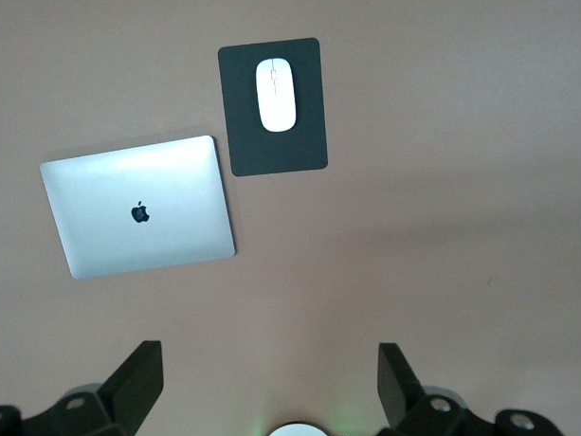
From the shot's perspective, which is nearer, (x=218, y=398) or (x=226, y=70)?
(x=226, y=70)

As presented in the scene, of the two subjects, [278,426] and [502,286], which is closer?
[502,286]

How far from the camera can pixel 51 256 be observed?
2.177ft

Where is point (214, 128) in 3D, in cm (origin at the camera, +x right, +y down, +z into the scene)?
(-12.7, -15.0, 61.8)

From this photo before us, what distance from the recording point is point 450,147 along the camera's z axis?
618 millimetres

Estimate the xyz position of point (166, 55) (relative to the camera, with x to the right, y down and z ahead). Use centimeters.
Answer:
(-20.1, -26.4, 59.6)

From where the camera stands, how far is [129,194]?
24.97 inches

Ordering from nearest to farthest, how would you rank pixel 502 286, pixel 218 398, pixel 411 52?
pixel 411 52 < pixel 502 286 < pixel 218 398

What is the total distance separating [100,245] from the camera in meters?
0.654

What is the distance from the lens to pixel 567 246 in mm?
647

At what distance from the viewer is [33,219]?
0.651 meters

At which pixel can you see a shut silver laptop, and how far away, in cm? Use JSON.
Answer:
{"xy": [139, 220], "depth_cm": 64.3}

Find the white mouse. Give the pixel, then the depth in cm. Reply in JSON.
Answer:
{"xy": [278, 81], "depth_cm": 58.2}

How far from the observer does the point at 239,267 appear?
2.175 feet

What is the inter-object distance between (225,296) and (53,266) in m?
0.318

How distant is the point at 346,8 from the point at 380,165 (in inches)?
10.03

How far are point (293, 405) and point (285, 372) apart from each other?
0.247 feet

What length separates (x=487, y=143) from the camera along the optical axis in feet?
2.019

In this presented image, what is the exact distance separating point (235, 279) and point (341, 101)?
0.359m
